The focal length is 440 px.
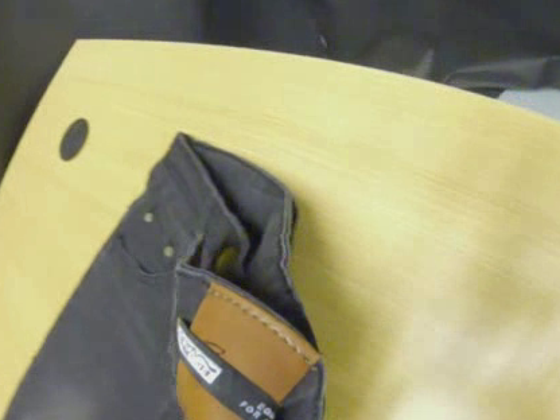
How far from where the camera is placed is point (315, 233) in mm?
298

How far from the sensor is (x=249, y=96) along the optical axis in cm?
35.7

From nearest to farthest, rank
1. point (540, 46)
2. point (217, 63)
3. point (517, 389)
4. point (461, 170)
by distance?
1. point (517, 389)
2. point (461, 170)
3. point (217, 63)
4. point (540, 46)

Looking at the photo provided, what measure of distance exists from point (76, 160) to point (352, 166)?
318 millimetres

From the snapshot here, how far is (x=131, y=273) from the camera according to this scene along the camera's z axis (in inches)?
13.40

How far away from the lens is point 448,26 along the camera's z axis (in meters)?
0.829

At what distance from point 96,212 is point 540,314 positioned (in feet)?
1.320

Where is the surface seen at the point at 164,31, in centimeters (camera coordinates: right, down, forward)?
(-16.6, -31.8, 60.0)

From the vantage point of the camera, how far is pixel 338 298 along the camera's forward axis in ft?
0.913

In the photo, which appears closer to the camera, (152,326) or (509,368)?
(509,368)

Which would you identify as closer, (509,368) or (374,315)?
(509,368)

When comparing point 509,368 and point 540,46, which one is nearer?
point 509,368

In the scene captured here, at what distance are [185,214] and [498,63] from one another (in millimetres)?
954

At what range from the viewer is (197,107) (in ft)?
1.255

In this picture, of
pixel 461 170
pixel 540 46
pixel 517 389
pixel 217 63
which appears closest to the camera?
pixel 517 389

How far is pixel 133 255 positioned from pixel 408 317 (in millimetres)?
224

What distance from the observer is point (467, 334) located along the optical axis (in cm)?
23.7

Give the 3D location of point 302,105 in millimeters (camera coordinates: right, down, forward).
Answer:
(19, -93, 332)

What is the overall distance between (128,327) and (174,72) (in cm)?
28.5

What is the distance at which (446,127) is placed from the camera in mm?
279

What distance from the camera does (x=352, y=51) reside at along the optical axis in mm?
957

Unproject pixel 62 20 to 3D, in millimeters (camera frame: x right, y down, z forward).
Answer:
(-281, -305, 484)

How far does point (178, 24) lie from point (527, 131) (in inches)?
21.39
